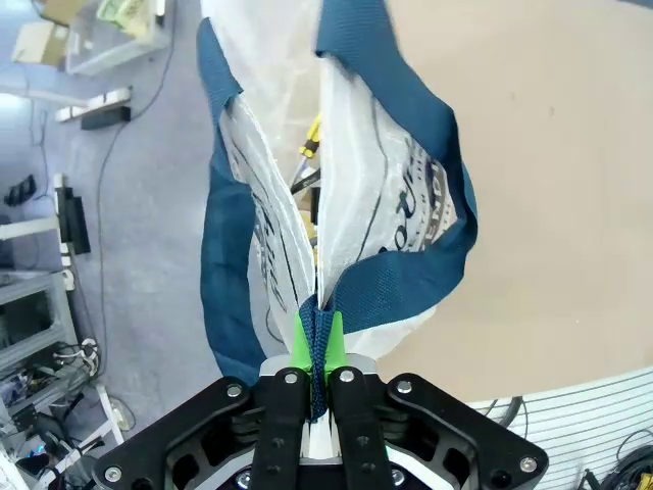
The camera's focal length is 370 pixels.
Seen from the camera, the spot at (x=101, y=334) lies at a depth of 1.68 m.
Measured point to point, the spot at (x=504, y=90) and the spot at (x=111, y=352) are 2.03 m apart.
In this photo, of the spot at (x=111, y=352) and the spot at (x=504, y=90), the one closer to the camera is the spot at (x=504, y=90).
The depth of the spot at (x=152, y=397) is 1.69 m.
